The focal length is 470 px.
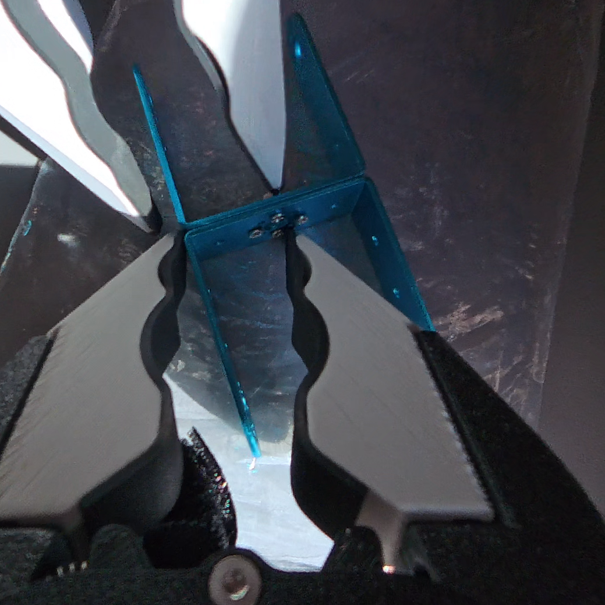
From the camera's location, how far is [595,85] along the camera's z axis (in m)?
0.18

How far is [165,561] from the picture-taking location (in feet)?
0.44

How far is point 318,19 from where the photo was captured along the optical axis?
0.17 metres

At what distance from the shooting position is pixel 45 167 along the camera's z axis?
15.4 centimetres

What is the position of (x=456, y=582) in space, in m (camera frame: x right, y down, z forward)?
(0.017, 0.033, 0.060)

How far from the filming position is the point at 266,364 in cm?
14.9

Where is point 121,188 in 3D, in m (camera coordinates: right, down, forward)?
(-0.051, -0.031, 0.121)

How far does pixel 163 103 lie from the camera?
0.529 feet

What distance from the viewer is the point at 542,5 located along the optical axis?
7.12 inches

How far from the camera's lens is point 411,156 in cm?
16.6

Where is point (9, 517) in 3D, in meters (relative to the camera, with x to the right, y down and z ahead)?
(-0.039, 0.028, 0.058)

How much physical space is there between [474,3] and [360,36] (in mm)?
44

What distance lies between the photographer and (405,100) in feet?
0.56
